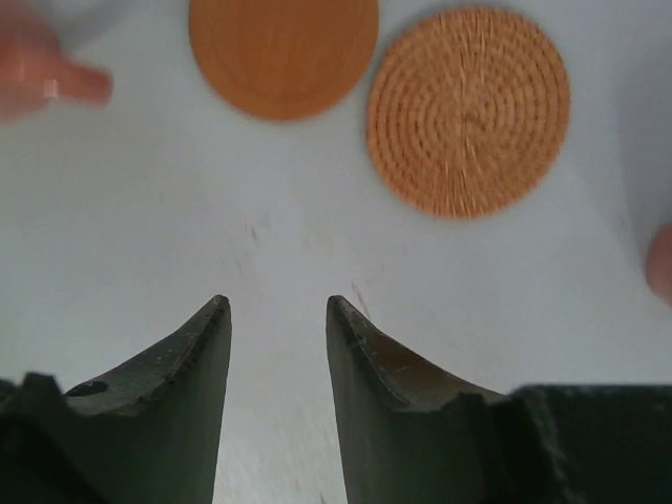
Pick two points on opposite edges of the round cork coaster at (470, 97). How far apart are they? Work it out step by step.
Physical span ≈ 9.8 cm
Edges: (368, 112), (569, 112)
Span in the image = 569 - 368 = 201 px
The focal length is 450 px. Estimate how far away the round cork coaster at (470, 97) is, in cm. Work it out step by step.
Distance = focal length × physical span / span in the image = 450 × 9.8 / 201 = 21.9 cm
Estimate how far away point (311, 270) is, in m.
0.250
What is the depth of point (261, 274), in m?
0.252
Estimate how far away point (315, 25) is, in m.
0.218
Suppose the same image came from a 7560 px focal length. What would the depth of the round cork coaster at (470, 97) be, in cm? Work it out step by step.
Distance = focal length × physical span / span in the image = 7560 × 9.8 / 201 = 368.6 cm
